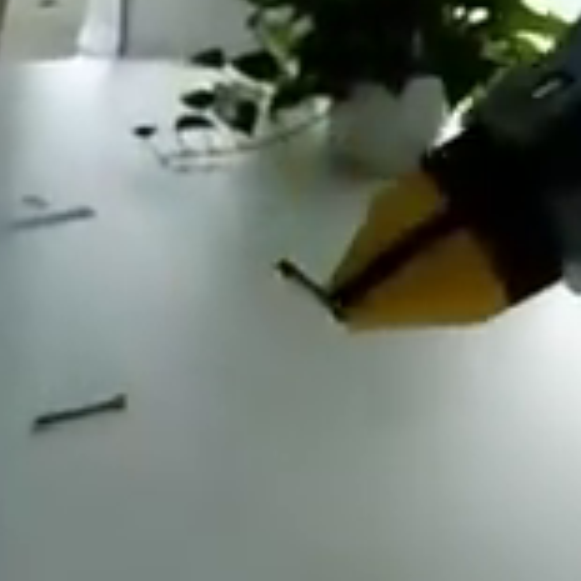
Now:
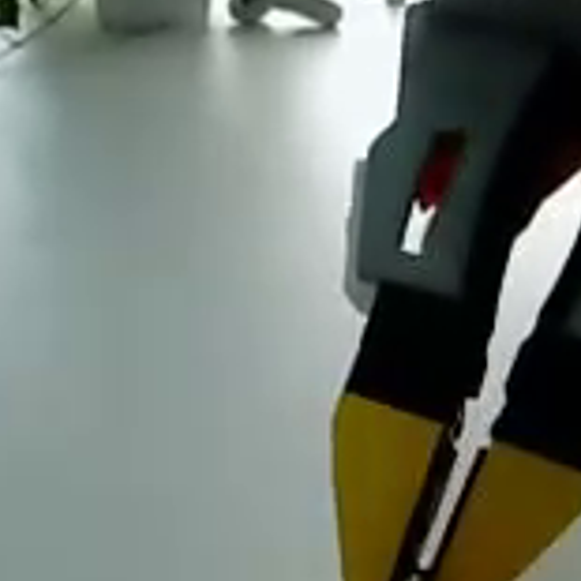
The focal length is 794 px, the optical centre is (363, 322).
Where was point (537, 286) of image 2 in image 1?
out of view
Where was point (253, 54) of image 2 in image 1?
hidden
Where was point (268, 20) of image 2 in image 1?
hidden
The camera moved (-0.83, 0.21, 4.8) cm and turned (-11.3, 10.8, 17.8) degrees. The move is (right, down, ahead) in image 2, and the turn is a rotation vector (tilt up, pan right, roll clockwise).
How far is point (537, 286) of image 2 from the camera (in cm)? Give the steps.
Same point in image 1: out of view, so can't triangulate
Estimated depth ≈ 35.7 cm
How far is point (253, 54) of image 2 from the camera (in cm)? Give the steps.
Same point in image 1: hidden, so can't triangulate
Estimated depth ≈ 70.0 cm
